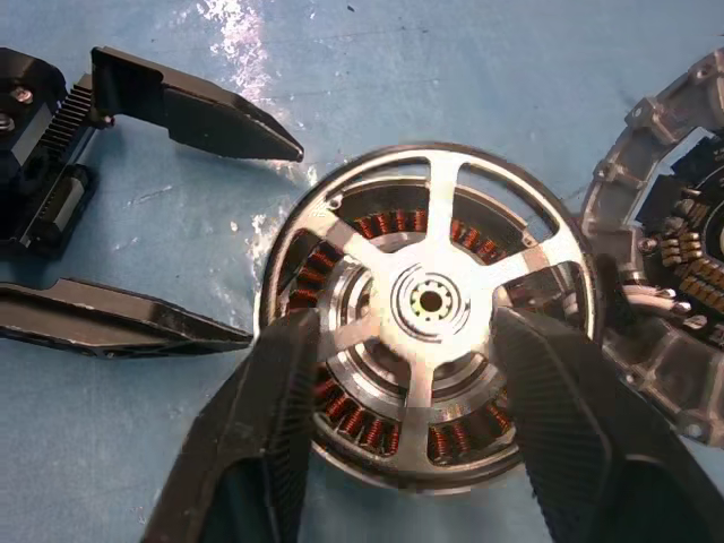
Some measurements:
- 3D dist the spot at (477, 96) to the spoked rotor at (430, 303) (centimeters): 13.8
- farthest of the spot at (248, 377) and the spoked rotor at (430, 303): spoked rotor at (430, 303)
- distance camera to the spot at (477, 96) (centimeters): 20.7
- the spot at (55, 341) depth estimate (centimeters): 11.3
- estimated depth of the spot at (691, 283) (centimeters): 10.7
